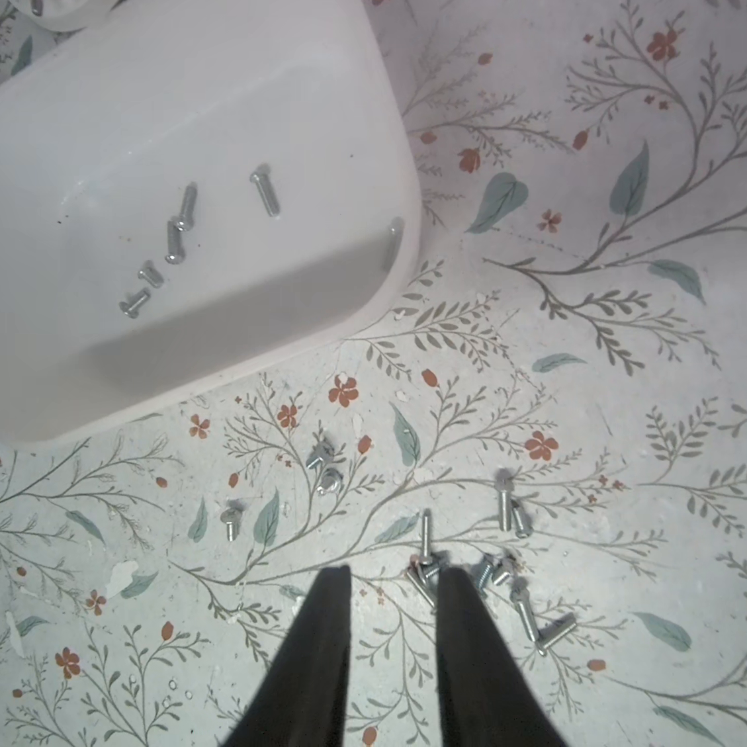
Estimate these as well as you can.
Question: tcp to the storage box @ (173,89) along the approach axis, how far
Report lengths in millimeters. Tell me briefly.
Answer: The axial distance from the jaws to the storage box @ (173,89) is 208 mm.

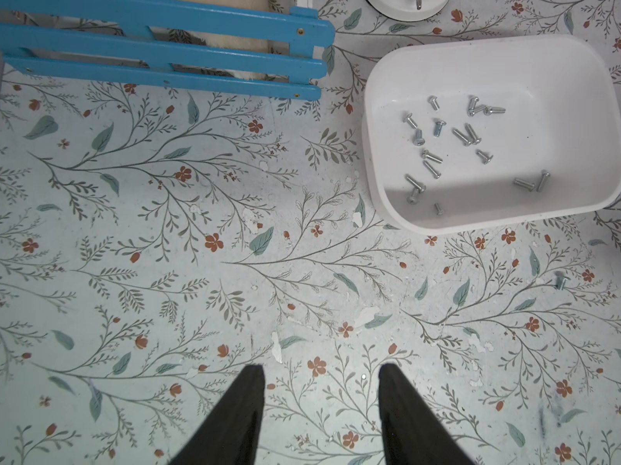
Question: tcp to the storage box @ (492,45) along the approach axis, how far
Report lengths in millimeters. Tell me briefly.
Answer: The axial distance from the jaws to the storage box @ (492,45) is 226 mm.

